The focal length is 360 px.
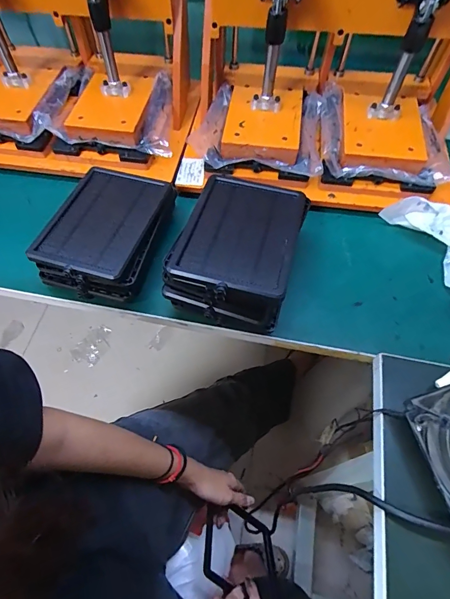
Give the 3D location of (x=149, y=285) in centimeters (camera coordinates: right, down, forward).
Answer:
(-9.5, -1.5, 44.1)

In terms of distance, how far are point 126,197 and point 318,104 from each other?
1.015 feet

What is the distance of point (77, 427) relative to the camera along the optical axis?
1.193 ft

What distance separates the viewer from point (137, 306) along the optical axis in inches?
16.84

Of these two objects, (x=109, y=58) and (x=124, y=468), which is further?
(x=109, y=58)

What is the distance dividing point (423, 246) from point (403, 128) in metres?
0.164

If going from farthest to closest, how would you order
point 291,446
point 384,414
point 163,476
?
1. point 291,446
2. point 163,476
3. point 384,414

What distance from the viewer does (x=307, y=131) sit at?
1.661ft

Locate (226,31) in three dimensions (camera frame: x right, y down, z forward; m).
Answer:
(0.000, -0.365, 0.506)

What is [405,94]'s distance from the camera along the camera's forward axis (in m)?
0.544

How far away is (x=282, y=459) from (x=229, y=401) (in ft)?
1.494

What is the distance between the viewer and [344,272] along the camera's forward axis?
0.463m

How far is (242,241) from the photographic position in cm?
37.5

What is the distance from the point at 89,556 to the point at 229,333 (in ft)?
0.869

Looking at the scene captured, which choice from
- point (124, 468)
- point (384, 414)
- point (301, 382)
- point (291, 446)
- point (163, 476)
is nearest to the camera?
point (384, 414)

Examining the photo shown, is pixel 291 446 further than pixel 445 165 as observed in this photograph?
Yes

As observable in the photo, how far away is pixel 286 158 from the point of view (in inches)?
19.60

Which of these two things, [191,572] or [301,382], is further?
[301,382]

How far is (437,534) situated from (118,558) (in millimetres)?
300

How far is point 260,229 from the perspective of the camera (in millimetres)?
391

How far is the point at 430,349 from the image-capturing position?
0.410 m

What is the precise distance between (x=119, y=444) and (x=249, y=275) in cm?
24.7

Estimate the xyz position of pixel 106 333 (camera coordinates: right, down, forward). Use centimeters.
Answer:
(-42.0, 12.5, 123.7)
